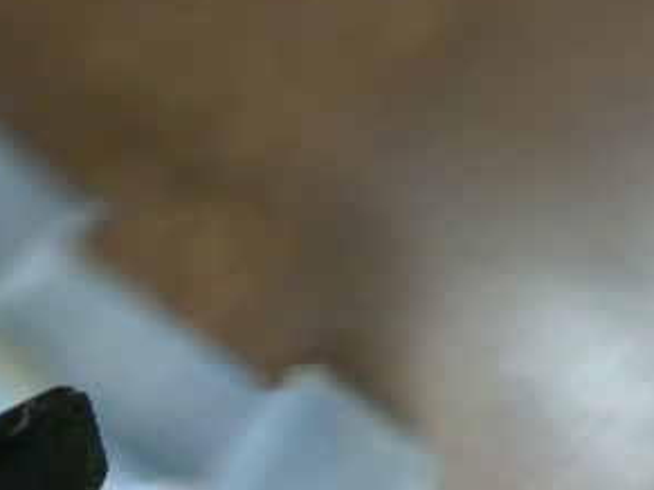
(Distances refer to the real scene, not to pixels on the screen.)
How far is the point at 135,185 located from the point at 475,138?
0.428 feet

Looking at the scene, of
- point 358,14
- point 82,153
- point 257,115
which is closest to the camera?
point 358,14

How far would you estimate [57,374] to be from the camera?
33.7cm

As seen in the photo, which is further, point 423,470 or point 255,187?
point 423,470

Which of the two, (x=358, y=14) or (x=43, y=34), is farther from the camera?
(x=43, y=34)

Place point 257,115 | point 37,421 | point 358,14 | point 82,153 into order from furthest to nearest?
point 82,153
point 257,115
point 358,14
point 37,421

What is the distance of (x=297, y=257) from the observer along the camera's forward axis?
285 millimetres

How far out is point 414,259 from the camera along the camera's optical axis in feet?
0.896

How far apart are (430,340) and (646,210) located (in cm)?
9.6

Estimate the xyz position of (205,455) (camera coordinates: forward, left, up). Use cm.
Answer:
(33.5, 5.1, -9.0)

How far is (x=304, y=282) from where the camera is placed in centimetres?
28.9

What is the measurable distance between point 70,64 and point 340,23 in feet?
0.334

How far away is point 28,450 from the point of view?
8.8cm

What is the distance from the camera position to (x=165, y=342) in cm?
31.6

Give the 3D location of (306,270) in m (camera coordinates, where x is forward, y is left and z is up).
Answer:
(0.286, 0.007, -0.009)

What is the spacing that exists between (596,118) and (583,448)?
0.451 ft

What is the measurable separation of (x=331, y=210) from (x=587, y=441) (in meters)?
0.139

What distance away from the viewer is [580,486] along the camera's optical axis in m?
0.297

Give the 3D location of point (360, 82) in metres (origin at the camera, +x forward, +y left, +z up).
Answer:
(0.250, -0.012, 0.056)

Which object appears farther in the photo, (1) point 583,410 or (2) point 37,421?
(1) point 583,410

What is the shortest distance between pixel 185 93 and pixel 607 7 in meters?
0.150

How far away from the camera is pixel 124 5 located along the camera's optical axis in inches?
10.27

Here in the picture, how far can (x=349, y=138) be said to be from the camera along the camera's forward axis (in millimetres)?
260
